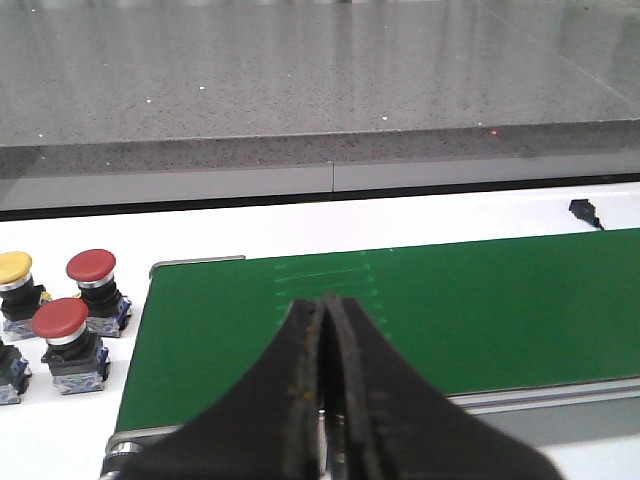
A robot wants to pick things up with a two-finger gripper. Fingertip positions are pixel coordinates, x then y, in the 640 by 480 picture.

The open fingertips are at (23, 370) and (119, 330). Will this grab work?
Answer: Yes

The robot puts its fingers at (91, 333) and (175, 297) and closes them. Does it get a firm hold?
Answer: No

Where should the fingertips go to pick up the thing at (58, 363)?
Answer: [[29, 360], [110, 323]]

